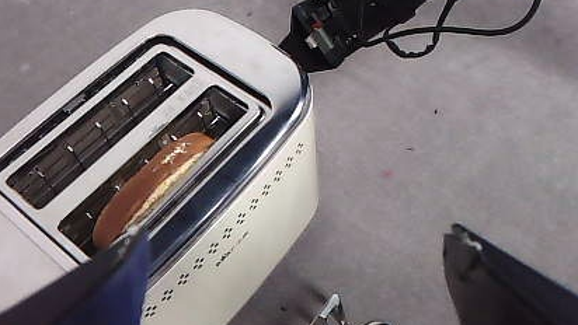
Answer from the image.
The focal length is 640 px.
<question>Would shifting the gripper to the right, as the camera sees it, shrink its sideways misalignment with the toaster?
a. yes
b. no</question>
<answer>b</answer>
<question>If you had to point to where the toaster is, would you point left or right of centre?
a. left
b. right</question>
<answer>a</answer>
